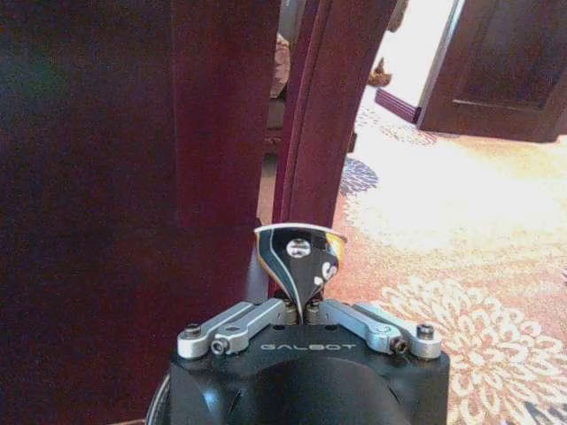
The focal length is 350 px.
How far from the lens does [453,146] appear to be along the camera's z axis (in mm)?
1712

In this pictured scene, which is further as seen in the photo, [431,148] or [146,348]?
[431,148]

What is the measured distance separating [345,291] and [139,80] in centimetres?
58.9

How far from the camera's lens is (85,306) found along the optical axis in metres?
0.580

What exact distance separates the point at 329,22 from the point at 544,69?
2019 millimetres

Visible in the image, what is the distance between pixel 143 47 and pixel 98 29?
0.066 metres

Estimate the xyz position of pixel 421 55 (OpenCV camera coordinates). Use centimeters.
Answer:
(75.2, -85.0, 183.4)

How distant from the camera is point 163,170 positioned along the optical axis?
682 mm

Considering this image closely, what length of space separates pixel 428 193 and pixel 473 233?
9.53 inches

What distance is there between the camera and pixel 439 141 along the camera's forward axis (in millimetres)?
1752

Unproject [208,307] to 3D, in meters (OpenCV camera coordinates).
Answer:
(-0.126, 0.165, 0.613)

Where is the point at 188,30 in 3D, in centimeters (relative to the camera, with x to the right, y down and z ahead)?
(-14.8, -29.8, 55.7)

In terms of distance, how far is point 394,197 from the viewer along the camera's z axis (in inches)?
46.66

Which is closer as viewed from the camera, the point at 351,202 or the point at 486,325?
the point at 486,325

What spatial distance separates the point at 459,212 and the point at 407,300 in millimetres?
530

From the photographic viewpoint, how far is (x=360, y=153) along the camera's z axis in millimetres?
1483

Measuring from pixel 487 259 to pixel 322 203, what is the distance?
76.3 cm

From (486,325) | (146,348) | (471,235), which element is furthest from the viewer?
(471,235)

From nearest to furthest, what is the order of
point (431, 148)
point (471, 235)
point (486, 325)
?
point (486, 325), point (471, 235), point (431, 148)

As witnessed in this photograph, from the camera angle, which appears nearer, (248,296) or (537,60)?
(248,296)

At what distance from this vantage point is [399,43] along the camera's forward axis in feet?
6.546

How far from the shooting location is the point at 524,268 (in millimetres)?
928

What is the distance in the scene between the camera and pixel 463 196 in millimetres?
1255
